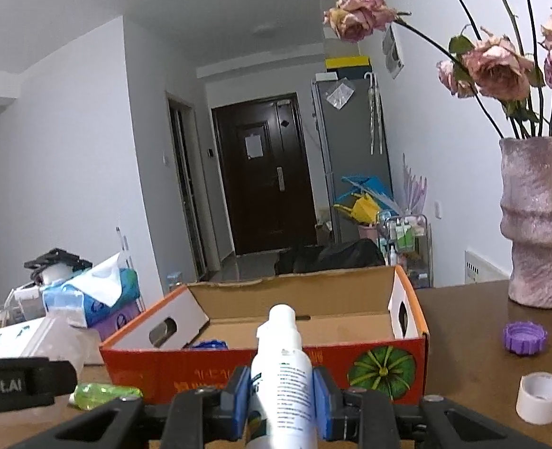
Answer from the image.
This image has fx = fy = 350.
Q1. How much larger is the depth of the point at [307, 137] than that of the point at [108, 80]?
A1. ~6.7 feet.

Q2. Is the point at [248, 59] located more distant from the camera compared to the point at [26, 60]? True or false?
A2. True.

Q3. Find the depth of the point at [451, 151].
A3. ~4.6 feet.

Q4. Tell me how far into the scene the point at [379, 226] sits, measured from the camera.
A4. ~6.9 feet.

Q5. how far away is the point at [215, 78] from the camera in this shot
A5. ~15.1 feet.

